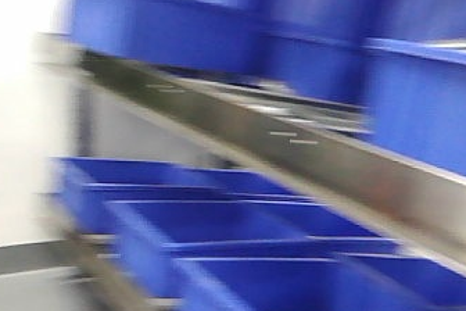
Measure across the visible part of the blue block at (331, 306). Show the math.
Real size ≈ 57.5 cm
Edge pixels: (180, 306), (423, 306)
Size in the image = 423 - 180 = 243 px
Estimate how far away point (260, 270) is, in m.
1.769
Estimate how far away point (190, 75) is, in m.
1.844
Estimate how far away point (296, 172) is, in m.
1.099
